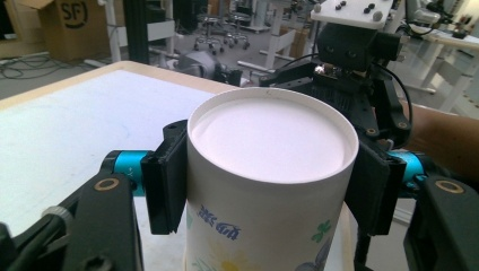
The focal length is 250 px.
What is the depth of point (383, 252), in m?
0.97
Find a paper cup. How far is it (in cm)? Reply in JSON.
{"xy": [273, 143], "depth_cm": 8.6}
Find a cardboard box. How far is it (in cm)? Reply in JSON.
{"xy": [72, 18], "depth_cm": 202.8}
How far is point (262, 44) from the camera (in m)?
3.80
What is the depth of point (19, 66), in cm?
200.3
